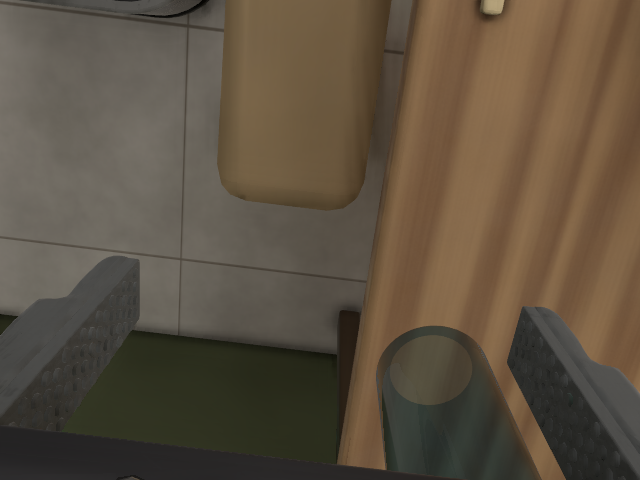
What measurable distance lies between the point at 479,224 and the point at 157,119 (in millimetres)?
873

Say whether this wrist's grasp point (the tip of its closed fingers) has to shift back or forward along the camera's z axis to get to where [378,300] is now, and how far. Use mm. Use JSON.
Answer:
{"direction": "forward", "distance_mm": 311}

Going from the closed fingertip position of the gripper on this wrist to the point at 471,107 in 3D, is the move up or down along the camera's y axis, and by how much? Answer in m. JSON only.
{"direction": "up", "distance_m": 0.121}

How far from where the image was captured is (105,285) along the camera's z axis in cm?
14.0

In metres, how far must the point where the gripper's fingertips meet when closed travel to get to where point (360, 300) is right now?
1.122

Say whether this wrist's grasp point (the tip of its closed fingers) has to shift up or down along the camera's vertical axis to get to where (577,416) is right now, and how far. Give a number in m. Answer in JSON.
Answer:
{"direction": "down", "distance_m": 0.018}

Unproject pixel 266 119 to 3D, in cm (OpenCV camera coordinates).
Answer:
(-7.2, -16.2, 73.9)

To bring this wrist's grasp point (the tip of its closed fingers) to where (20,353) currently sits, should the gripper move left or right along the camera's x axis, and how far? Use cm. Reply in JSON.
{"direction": "left", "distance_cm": 6.1}

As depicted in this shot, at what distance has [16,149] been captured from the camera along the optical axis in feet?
3.857

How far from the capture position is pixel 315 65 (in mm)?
713

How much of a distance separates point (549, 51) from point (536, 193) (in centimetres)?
10.7

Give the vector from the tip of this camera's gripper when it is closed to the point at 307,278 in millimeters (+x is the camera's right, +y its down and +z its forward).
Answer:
(-31, 67, 1097)

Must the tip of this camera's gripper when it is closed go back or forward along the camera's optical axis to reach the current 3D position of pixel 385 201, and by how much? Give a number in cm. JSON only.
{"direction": "forward", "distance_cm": 28.6}

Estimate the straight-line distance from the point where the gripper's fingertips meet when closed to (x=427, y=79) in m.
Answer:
0.293

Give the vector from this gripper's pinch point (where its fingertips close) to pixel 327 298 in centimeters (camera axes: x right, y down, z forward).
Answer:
(1.5, 11.5, 111.3)

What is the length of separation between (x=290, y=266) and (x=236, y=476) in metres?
1.182

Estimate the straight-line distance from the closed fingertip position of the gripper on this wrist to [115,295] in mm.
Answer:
59

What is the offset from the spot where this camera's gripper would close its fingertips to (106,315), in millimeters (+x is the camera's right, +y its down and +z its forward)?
(-55, -3, -28)

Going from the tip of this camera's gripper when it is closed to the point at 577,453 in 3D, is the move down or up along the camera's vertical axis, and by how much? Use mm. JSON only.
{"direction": "down", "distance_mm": 25}

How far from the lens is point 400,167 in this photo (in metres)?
0.433
